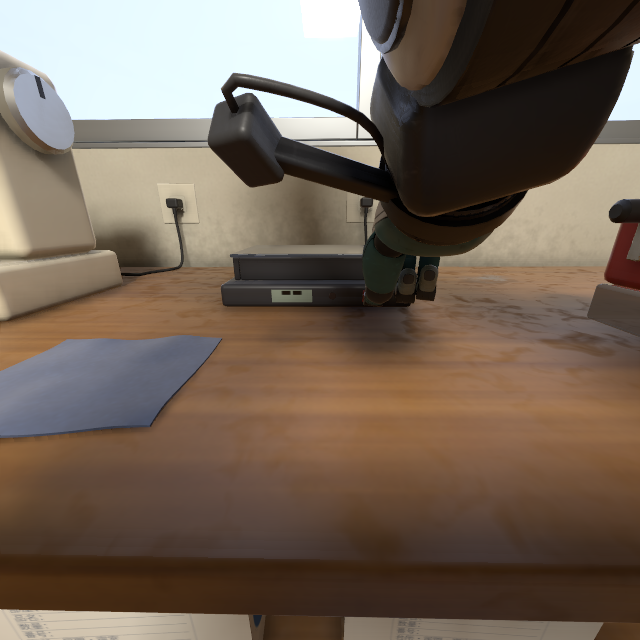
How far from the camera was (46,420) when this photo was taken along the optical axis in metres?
0.15

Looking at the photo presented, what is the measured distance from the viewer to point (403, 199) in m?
0.10

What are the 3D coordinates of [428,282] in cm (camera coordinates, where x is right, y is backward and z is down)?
(8.4, -21.7, -2.9)

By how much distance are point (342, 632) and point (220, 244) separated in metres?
0.83

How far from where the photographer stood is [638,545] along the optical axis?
9.5cm

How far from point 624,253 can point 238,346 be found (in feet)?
1.24

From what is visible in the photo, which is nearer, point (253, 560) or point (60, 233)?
point (253, 560)

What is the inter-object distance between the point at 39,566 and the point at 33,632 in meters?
0.66

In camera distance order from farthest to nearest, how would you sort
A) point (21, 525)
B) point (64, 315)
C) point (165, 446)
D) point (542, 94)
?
1. point (64, 315)
2. point (165, 446)
3. point (21, 525)
4. point (542, 94)

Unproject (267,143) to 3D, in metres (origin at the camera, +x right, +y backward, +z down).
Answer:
(-0.019, -0.099, -0.062)

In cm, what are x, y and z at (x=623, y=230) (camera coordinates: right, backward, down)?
(29.4, -27.2, -8.7)

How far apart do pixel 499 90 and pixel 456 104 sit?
0.01 m

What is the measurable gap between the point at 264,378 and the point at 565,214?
778 millimetres

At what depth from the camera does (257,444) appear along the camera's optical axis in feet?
0.45

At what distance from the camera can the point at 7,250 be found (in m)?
0.32

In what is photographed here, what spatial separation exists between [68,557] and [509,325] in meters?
0.35

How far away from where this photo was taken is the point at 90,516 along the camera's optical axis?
0.10m

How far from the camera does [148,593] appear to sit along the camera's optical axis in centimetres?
9.3

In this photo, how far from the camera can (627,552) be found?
0.304 ft

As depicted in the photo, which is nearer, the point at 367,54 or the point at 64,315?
the point at 64,315

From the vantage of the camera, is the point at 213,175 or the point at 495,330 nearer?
the point at 495,330

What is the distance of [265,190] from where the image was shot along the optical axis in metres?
0.62

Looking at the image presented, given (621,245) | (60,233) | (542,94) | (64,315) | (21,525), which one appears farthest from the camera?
(60,233)
